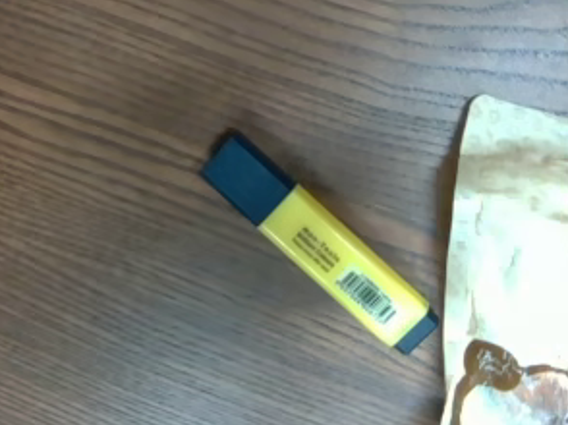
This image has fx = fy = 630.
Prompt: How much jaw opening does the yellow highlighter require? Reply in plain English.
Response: 24 millimeters, roughly.

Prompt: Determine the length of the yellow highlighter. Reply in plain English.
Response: 113 millimeters end to end.

